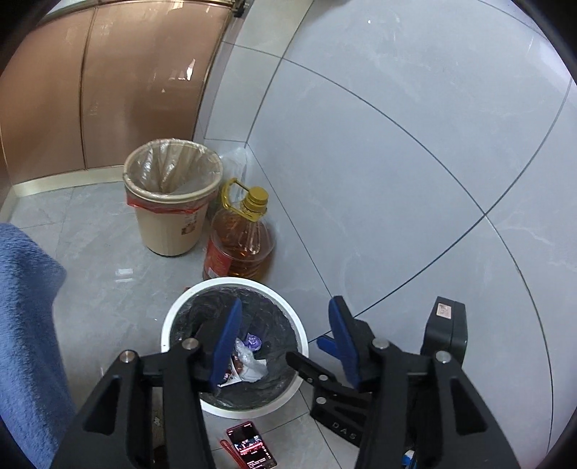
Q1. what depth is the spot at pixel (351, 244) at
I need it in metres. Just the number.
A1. 0.36

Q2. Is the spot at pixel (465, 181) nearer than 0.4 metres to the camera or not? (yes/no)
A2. yes

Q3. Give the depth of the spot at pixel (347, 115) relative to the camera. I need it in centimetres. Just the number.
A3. 32

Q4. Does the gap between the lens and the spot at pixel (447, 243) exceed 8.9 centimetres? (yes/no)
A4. yes

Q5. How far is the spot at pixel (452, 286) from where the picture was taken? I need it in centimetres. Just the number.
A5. 22

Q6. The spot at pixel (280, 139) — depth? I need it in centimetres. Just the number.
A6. 50

